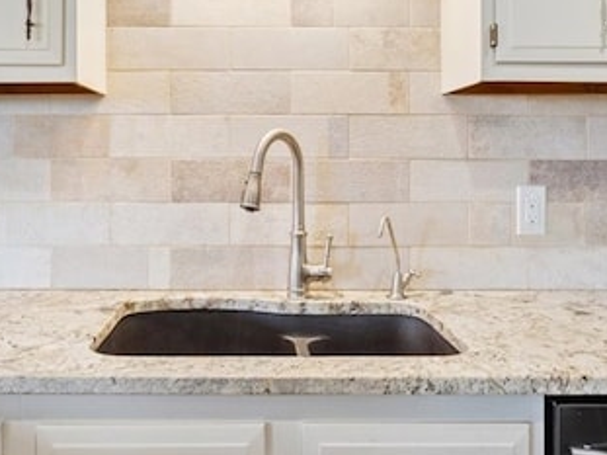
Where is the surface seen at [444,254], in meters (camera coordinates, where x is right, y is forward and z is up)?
(0.38, 1.70, -0.07)

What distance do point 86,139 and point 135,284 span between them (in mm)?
404

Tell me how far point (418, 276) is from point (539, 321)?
37cm

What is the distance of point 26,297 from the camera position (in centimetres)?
167

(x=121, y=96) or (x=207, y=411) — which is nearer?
(x=207, y=411)

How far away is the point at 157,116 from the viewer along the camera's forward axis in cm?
168

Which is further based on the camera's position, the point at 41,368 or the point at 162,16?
the point at 162,16

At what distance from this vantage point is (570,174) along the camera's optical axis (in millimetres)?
1670

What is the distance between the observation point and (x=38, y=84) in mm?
1482

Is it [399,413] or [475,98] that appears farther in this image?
[475,98]

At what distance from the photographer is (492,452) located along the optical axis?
1103 millimetres

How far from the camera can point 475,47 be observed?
4.46ft

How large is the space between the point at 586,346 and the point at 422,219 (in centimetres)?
58

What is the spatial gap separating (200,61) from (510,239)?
955 mm

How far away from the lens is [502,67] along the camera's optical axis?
1331 mm

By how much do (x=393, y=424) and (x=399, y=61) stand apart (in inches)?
37.0

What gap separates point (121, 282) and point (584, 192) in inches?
49.6

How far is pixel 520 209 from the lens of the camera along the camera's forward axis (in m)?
1.68

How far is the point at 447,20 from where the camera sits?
5.13 ft

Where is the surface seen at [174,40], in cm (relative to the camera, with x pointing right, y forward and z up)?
(-34, 166, 50)

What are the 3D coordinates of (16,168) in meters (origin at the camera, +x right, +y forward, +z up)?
(-0.76, 1.71, 0.16)
